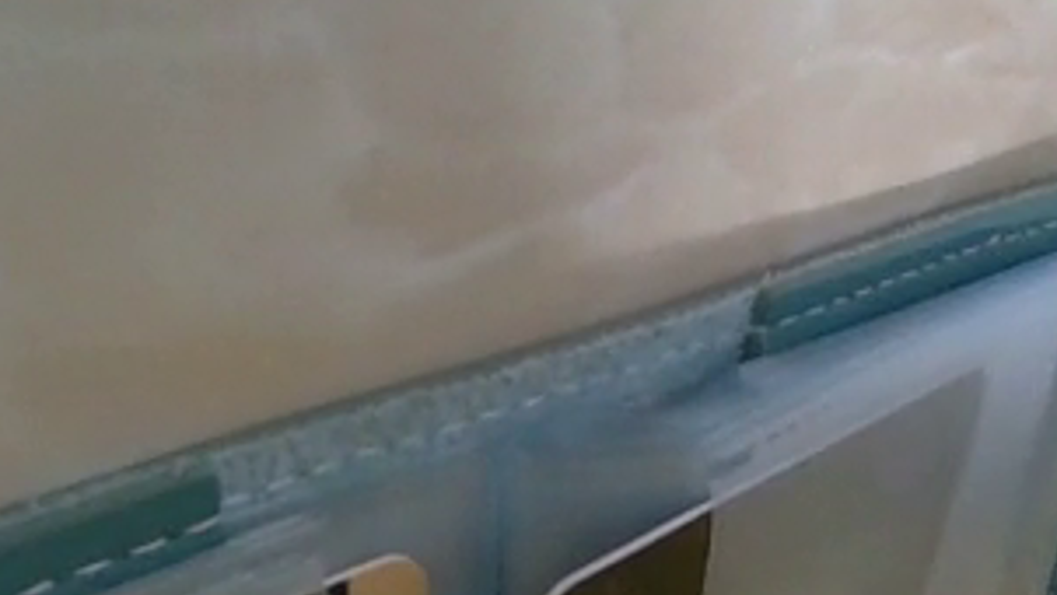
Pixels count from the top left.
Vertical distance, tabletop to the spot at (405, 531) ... 0.0 cm
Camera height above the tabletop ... 6.2 cm
